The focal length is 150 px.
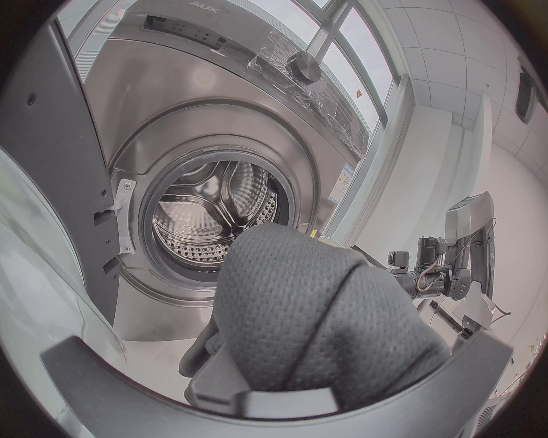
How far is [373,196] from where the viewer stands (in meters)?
1.805

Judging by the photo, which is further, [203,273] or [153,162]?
[203,273]

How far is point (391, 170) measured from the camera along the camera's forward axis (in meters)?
1.850

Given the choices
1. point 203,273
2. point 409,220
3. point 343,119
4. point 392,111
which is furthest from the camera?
point 409,220

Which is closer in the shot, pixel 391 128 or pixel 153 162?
pixel 153 162

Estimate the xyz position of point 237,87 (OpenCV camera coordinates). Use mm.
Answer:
(-51, -180, 159)

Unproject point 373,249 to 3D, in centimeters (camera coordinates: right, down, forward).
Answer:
(158.9, 48.1, 206.2)

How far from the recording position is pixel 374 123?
155.7 centimetres

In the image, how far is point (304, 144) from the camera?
262 mm

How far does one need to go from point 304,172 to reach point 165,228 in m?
0.474

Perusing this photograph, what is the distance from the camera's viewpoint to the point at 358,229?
201.5cm

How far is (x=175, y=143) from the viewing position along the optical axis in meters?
0.166

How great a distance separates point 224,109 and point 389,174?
8.484 feet

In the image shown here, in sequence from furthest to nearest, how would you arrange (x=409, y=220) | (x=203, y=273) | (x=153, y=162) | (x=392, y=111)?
(x=409, y=220) > (x=392, y=111) > (x=203, y=273) > (x=153, y=162)

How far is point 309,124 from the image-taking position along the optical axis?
24.2cm

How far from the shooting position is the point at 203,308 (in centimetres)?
34.0

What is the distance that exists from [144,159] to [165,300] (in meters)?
0.299

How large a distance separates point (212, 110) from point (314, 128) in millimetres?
183

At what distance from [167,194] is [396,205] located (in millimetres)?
2669

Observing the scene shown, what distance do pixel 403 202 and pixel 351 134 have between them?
233.7 centimetres

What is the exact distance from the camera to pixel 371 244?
6.872ft

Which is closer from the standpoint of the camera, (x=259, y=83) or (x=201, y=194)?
(x=259, y=83)

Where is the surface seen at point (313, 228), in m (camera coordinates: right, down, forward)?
(0.113, 0.028, 0.412)
